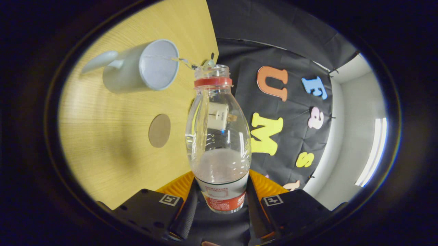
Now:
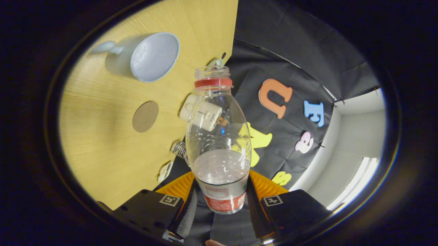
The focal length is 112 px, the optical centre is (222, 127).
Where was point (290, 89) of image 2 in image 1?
[284, 71]
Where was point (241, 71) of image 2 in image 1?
[234, 65]
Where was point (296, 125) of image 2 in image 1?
[302, 104]
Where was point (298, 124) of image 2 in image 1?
[304, 102]
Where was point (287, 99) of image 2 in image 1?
[285, 81]
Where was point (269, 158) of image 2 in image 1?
[287, 141]
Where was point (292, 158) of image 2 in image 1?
[309, 136]
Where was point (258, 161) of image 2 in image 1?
[277, 147]
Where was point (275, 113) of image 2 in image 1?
[279, 97]
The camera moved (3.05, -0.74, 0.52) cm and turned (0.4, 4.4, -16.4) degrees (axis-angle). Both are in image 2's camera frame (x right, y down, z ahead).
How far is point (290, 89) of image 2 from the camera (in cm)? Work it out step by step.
Same point in image 1: (284, 71)
Lens distortion: too large to triangulate
Depth by eye ≈ 83.3 cm
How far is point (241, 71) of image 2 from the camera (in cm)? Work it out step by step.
Same point in image 1: (234, 65)
Lens distortion: too large to triangulate
Depth by eye ≈ 77.9 cm
